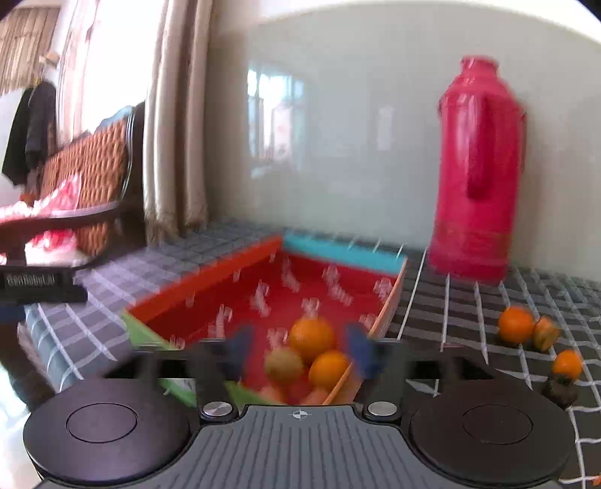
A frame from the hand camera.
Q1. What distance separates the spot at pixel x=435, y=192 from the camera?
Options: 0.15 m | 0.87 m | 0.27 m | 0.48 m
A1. 0.48 m

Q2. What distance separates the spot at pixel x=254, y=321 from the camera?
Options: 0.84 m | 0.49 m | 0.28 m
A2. 0.28 m

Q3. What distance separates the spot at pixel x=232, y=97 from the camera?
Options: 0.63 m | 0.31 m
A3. 0.63 m

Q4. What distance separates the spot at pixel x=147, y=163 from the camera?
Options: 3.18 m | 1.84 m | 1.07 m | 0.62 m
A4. 0.62 m

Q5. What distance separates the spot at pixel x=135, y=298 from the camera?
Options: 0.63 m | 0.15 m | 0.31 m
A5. 0.31 m

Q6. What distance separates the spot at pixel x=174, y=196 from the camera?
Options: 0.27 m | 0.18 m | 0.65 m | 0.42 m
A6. 0.65 m

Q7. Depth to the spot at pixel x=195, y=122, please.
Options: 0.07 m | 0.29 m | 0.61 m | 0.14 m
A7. 0.61 m

